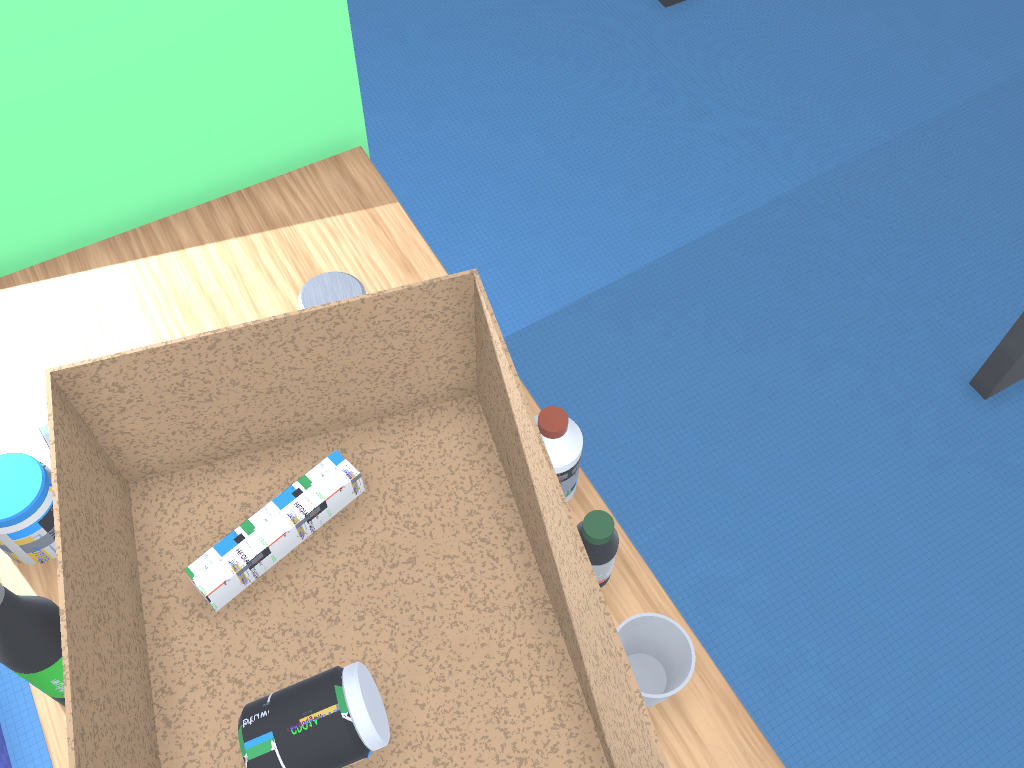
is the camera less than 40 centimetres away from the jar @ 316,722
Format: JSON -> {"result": false}
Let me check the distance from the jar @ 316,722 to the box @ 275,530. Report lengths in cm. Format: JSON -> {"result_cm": 21.7}
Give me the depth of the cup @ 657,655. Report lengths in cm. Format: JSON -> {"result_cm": 91.8}
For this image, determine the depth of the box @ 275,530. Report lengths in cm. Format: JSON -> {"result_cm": 94.7}
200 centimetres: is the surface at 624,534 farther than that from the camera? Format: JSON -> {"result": false}
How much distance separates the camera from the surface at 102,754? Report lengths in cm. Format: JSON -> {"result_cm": 71.9}
